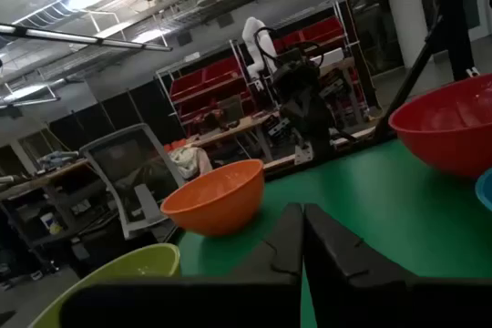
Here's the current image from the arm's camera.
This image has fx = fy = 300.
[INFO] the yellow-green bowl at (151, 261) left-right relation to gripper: Left
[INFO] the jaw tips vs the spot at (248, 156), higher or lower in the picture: Lower
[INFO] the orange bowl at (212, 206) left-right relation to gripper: Left
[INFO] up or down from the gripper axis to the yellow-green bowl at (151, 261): Down
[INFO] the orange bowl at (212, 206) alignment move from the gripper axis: 0.134m left; 0.185m down
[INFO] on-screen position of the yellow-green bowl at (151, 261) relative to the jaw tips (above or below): Below
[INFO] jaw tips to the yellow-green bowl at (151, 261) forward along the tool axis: 0.271m
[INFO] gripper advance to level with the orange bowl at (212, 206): 0.363m
